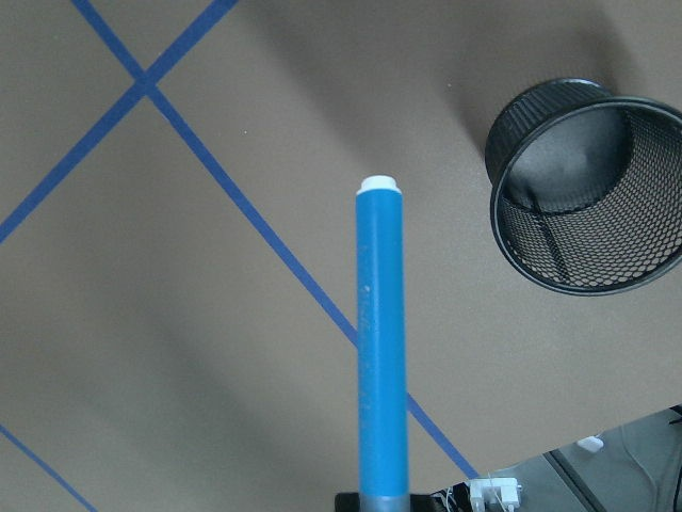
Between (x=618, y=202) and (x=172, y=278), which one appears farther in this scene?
(x=172, y=278)

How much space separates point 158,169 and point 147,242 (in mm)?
65

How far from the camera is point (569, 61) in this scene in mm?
283

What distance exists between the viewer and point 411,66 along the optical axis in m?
0.300

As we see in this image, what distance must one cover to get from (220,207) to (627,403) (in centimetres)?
34.4

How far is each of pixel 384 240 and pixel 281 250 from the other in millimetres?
234

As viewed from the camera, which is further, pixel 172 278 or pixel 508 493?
pixel 508 493

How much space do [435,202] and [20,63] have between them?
0.308 m

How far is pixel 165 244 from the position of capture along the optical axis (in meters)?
0.393

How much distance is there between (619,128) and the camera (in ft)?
0.960

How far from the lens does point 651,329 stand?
1.133 feet

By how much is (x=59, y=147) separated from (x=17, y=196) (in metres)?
0.066

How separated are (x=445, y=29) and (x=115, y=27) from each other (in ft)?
0.702

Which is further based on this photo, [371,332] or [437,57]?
[437,57]

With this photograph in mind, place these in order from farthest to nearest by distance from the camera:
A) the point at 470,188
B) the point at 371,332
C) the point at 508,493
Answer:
the point at 508,493
the point at 470,188
the point at 371,332

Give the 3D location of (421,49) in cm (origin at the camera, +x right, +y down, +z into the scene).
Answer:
(4.8, -12.3, 29.5)

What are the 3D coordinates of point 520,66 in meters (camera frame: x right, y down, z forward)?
(0.105, -0.110, 0.289)

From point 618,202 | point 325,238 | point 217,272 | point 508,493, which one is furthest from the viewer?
point 508,493

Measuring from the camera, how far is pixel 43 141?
1.219 ft

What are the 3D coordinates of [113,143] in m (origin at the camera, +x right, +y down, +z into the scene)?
(-0.168, -0.082, 0.362)

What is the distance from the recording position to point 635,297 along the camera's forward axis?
338mm

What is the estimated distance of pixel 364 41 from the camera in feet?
0.980

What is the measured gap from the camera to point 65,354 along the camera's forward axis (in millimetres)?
472
